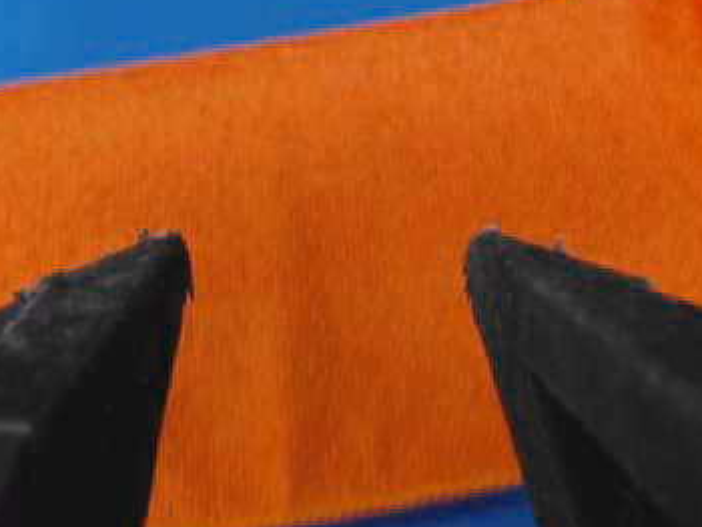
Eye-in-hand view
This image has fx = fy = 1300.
[INFO] measured distance the towel at (297, 237) to the surface at (580, 147) (inches): 3.2
[INFO] depth to the towel at (297, 237) (inches): 13.6
[INFO] the surface at (199, 525) camera range (inches): 12.1
[INFO] the surface at (410, 171) observed depth (inches): 14.0
[INFO] camera-to-surface at (552, 237) distance (inches): 13.5
[INFO] the surface at (181, 157) depth estimate (inches): 14.3
[INFO] lens-to-surface at (580, 147) distance (inches): 14.1
[INFO] distance camera to the surface at (209, 335) (inches): 13.1
